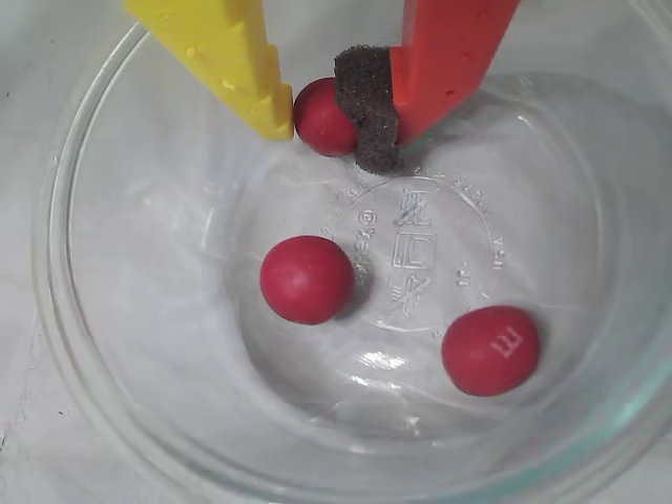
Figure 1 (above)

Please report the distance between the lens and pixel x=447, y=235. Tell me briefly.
Maybe 4.1 inches.
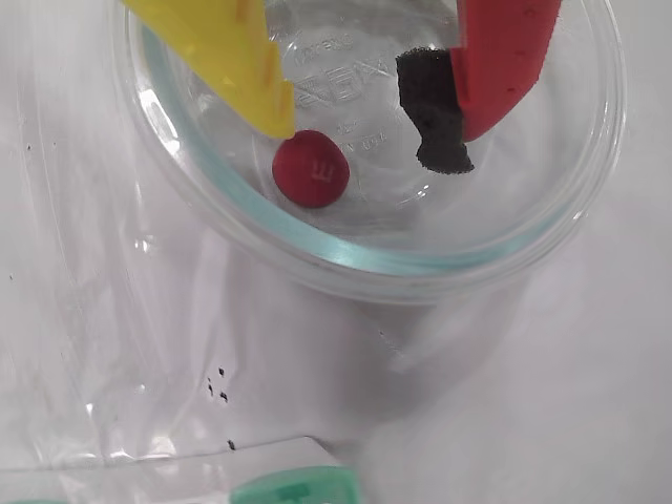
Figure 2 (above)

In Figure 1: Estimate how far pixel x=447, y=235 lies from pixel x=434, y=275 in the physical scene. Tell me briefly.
I'd say 0.7 inches.
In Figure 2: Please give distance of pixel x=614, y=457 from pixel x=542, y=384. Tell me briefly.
1.4 inches
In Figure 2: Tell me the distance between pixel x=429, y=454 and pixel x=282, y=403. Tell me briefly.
approx 2.6 inches
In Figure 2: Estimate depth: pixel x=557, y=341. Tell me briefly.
Approximately 4.3 inches.
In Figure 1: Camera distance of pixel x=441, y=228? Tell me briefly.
Roughly 4.1 inches.
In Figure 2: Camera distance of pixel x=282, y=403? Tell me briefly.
Its depth is about 4.3 inches.
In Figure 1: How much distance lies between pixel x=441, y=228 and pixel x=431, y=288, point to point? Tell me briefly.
It's about 1.0 inches.
